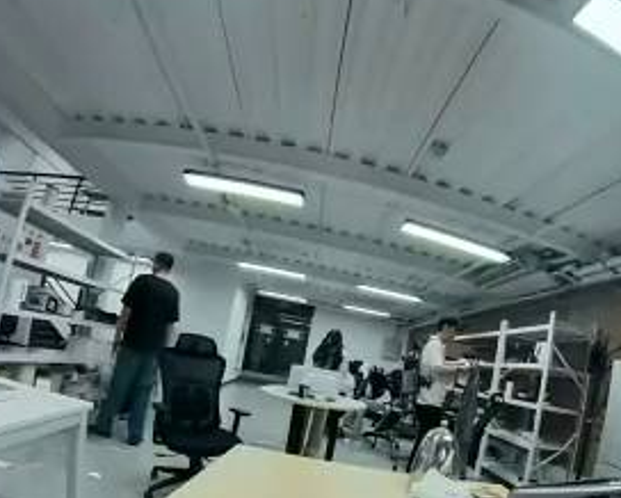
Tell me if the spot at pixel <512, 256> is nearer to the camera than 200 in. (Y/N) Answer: Y
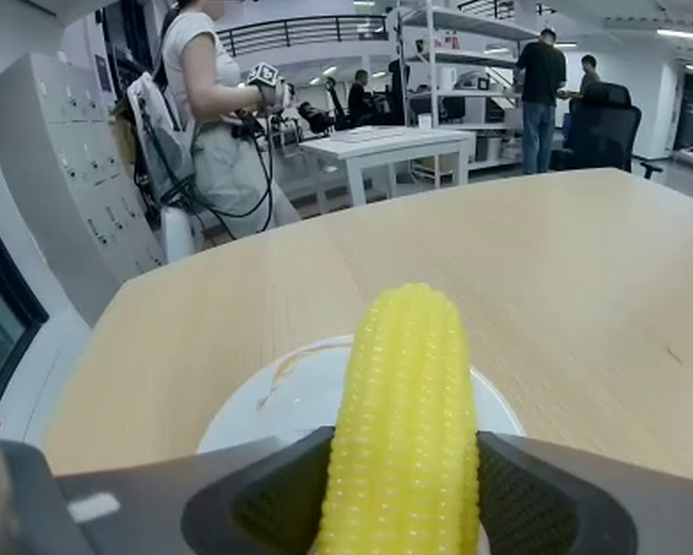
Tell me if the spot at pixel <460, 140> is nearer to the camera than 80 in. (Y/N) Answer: Y
